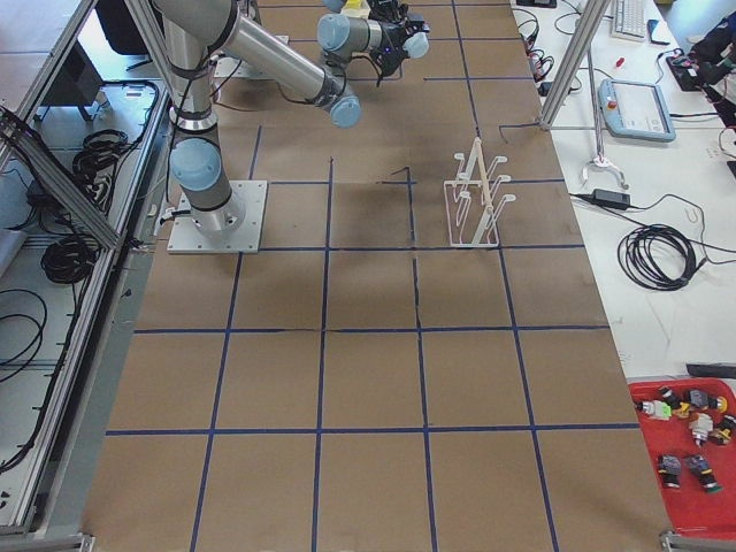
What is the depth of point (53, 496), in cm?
160.8
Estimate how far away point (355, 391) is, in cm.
98.6
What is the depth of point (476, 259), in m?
1.158
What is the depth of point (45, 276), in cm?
187.5
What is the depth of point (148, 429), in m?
0.949
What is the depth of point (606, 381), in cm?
98.8
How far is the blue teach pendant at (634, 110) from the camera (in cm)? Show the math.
Opposite edges: (602, 107), (667, 113)
Real size: about 22.5 cm
Apparent size = sqrt((667 - 602)^2 + (113 - 107)^2) = 65 px
Focal length: about 420 px
Distance from the camera = focal length * real size / apparent size = 420 * 22.5 / 65 = 145.4 cm
